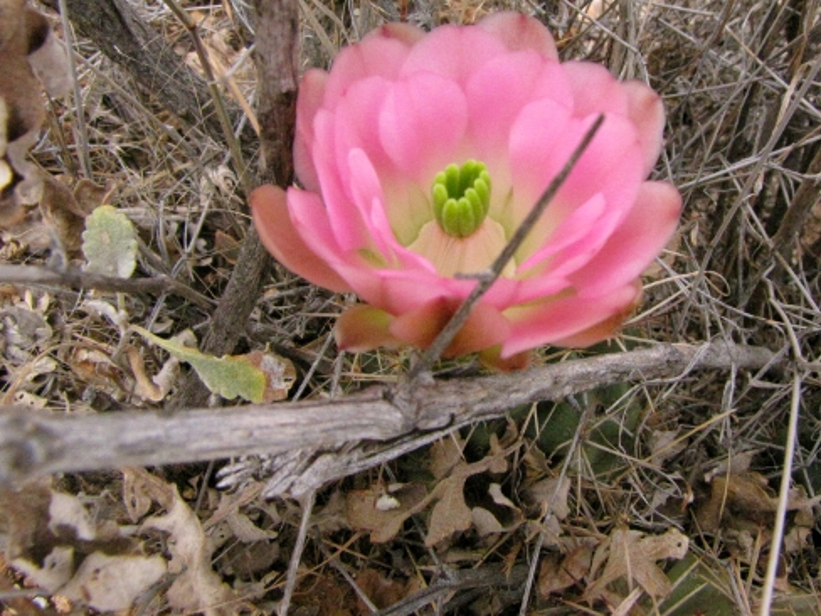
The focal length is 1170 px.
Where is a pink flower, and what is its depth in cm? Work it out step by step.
Position in the image: (470, 185)
Edges: (258, 189), (678, 209)
Apparent size = √((678 - 258)² + (209 - 189)²) = 420 px
True size ≈ 7.5 cm
Depth = focal length · true size / apparent size = 1170 · 7.5 / 420 = 20.9 cm
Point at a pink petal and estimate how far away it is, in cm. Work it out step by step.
Position in the image: (561, 318)
Edges: (502, 345), (636, 293)
Apparent size = √((636 - 502)² + (345 - 293)²) = 144 px
True size ≈ 2.4 cm
Depth = focal length · true size / apparent size = 1170 · 2.4 / 144 = 19.5 cm
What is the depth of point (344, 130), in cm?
20.0
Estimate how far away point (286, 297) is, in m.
0.288
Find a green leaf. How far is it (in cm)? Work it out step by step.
Position in the image: (234, 371)
Edges: (132, 329), (290, 386)
Apparent size = √((290 - 132)² + (386 - 329)²) = 168 px
True size ≈ 3.2 cm
Depth = focal length · true size / apparent size = 1170 · 3.2 / 168 = 22.3 cm
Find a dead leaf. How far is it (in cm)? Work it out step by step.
Position in the image: (455, 495)
Edges: (424, 544), (497, 443)
Apparent size = √((497 - 424)² + (544 - 443)²) = 125 px
True size ≈ 2.7 cm
Depth = focal length · true size / apparent size = 1170 · 2.7 / 125 = 25.3 cm
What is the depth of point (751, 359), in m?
0.280
